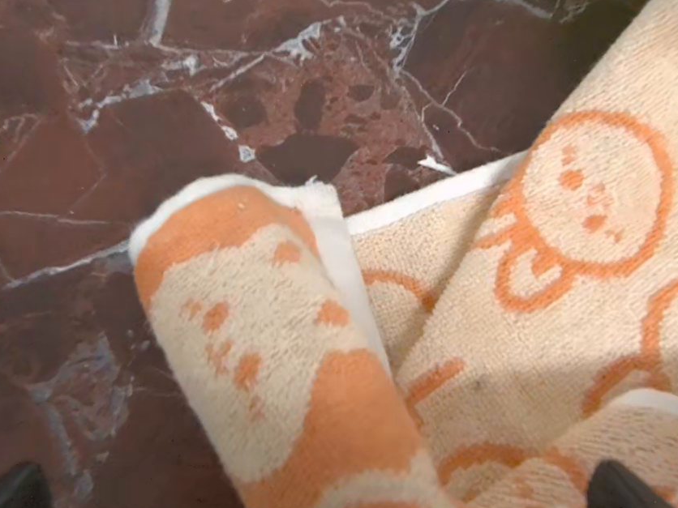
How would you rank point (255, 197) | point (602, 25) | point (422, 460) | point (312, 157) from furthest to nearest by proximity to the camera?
point (602, 25) > point (312, 157) > point (255, 197) > point (422, 460)

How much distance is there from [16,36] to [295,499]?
0.179 meters

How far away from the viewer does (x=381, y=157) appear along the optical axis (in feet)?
0.598

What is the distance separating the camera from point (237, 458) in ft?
0.380

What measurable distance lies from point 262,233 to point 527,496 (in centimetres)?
8.4

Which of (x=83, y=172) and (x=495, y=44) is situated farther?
(x=495, y=44)

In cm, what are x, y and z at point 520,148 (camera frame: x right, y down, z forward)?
(6.1, -3.5, 18.6)

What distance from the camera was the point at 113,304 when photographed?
16.3cm

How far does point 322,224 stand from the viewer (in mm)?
162

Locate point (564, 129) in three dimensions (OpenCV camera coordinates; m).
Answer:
(0.067, -0.036, 0.163)

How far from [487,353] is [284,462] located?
7.1cm

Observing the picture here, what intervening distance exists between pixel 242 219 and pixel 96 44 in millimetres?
108

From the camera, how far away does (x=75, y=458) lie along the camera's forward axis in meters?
0.151

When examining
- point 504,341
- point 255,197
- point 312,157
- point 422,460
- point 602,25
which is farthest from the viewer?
point 602,25

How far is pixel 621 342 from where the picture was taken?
0.160 meters

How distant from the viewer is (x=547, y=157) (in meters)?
0.164

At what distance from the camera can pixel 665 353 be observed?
0.520ft

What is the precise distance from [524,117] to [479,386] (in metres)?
0.089

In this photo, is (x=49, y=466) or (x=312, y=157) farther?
(x=312, y=157)

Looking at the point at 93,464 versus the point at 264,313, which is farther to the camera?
the point at 93,464

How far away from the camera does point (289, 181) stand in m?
0.178

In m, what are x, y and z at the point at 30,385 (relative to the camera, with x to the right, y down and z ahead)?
(-0.087, 0.033, 0.155)

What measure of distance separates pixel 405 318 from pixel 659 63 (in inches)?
3.85
